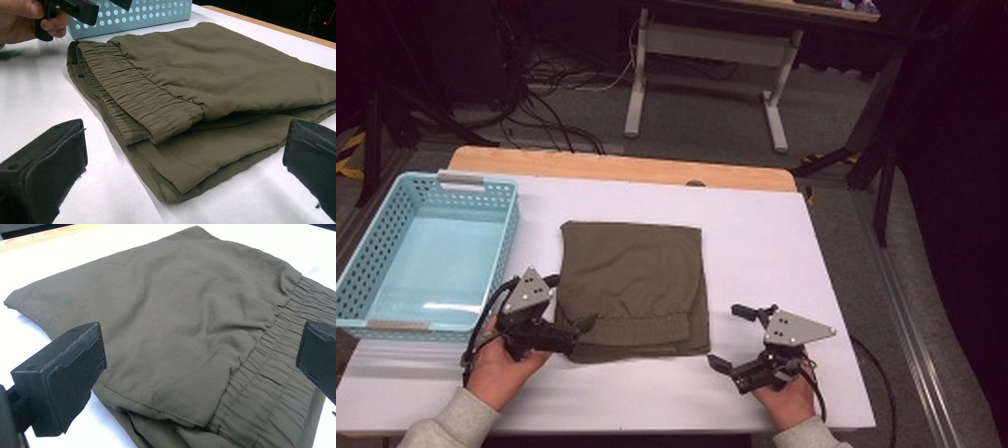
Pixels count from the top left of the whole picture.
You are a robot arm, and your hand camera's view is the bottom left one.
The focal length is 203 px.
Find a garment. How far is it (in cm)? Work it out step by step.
Location: (175, 326)
Edge pixels: (31, 284), (316, 394)
Span in pixels = sqrt((316 - 31)**2 + (394 - 284)**2) = 305 px
Actual span ~ 26.4 cm
Distance = focal length * actual span / span in pixels = 203 * 26.4 / 305 = 17.6 cm
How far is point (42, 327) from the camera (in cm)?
17.2
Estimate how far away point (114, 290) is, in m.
0.205
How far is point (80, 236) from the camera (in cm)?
33.1
